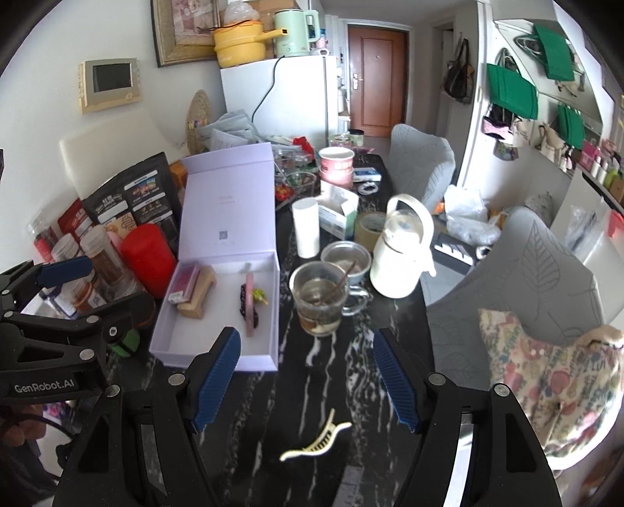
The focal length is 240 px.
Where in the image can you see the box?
(210,335)

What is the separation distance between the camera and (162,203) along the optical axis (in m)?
0.458

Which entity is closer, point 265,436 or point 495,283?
point 265,436

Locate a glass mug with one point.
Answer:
[319, 298]

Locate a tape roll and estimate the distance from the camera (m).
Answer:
[370, 230], 0.523 m

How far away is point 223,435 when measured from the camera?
0.288m

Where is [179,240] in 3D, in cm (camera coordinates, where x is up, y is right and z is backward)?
(6.3, -31.2, -52.7)

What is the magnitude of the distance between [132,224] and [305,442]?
554 millimetres

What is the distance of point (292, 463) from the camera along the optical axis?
26.0cm

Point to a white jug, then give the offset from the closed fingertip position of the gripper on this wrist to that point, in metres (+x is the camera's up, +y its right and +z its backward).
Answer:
(401,257), offset (0.050, 0.155, -0.244)

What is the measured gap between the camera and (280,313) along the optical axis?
44.6 cm

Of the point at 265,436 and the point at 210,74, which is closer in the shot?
the point at 265,436

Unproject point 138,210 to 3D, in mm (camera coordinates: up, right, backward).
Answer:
(125, -380, -433)

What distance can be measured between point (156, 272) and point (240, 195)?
9.68 inches

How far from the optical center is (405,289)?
426mm

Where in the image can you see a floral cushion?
(546,371)

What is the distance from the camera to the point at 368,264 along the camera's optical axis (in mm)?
446

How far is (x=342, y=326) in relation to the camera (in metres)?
0.421

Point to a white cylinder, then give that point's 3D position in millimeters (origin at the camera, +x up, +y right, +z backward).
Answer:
(305, 228), at (77, -2, -489)

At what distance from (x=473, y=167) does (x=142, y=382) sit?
225.9 cm

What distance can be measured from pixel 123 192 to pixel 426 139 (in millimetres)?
884

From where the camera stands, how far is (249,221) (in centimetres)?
48.9

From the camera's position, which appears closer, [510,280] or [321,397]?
[321,397]
